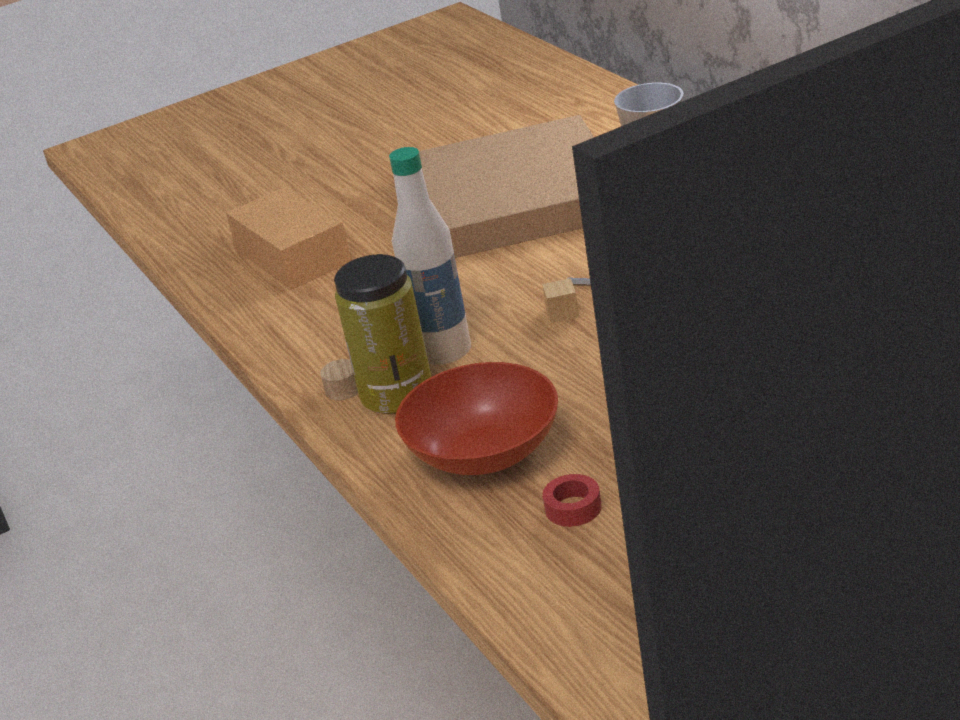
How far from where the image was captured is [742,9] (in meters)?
1.951

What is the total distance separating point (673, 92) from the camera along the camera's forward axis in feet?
6.117

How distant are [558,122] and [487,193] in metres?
0.196

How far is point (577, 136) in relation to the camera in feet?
6.231

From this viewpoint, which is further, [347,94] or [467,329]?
[347,94]

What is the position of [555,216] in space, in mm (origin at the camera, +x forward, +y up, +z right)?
(1765, 168, 88)

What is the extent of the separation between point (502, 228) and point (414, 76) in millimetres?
576

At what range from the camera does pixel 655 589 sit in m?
0.870

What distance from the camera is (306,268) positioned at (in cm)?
176.8

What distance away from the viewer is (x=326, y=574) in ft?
8.358

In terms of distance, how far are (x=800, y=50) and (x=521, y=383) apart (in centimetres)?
68.1

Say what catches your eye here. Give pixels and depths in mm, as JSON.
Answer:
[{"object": "jar", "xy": [381, 330], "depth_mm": 1460}, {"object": "block", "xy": [560, 300], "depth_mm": 1604}]

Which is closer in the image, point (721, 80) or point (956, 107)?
point (956, 107)

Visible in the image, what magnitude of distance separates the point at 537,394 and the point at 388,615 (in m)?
1.073

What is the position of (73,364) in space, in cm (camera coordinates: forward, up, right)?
(326.4, -1.0, -88.0)

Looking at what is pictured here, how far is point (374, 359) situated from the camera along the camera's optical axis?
4.850 ft

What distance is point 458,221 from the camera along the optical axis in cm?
175.8

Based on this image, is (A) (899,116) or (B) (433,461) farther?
(B) (433,461)
